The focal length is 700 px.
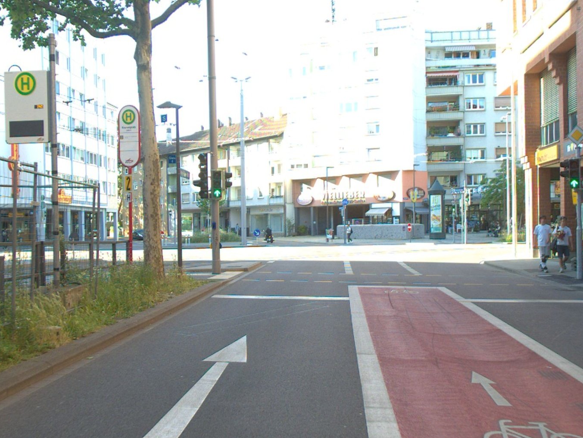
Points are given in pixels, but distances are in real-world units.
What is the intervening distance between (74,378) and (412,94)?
7362 cm

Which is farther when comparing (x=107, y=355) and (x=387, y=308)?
(x=387, y=308)

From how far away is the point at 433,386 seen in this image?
681cm

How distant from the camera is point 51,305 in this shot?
8.84 metres

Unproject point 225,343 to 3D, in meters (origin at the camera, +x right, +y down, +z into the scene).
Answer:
(-0.86, 1.54, 9.02)

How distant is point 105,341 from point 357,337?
11.1ft

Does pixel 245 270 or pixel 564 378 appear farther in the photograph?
pixel 245 270

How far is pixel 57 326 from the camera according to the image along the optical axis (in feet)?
27.2

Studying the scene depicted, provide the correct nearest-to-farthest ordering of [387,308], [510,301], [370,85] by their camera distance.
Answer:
[387,308] < [510,301] < [370,85]

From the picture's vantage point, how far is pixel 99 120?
257 feet

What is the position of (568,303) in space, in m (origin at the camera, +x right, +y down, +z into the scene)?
(5.46, 1.59, 13.82)

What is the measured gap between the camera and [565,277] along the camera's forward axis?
66.6ft

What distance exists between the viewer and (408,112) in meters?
76.9

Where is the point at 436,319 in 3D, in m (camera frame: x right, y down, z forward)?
(2.41, 1.59, 11.62)

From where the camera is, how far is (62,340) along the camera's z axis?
324 inches

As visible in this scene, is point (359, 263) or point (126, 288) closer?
point (126, 288)

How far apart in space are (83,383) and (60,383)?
216 mm

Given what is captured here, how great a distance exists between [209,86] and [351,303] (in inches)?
415

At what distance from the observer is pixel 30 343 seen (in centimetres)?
781

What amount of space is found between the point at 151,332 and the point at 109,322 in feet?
1.98

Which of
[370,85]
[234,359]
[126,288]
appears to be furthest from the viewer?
[370,85]

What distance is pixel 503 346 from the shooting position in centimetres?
906

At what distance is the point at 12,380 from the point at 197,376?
5.82 ft
